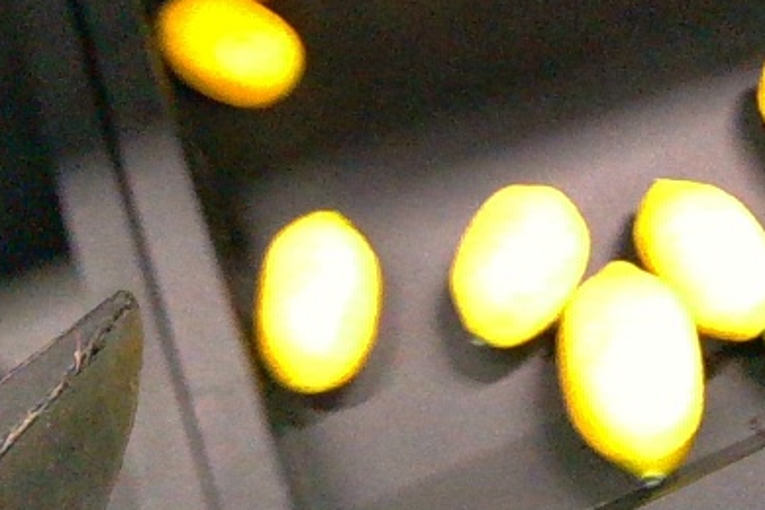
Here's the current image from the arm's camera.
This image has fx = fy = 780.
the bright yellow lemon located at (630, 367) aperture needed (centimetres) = 6
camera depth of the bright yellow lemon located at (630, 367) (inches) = 12
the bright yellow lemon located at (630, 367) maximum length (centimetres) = 9
